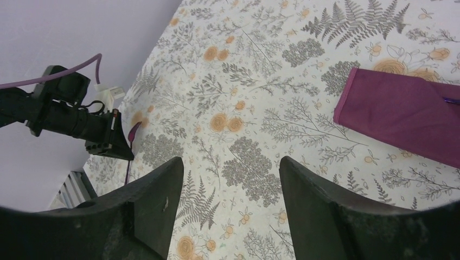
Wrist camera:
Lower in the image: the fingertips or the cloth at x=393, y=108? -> The fingertips.
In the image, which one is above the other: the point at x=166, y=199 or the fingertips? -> The fingertips.
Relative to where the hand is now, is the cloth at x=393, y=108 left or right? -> Right.
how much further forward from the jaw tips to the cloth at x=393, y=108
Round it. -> 13 cm.
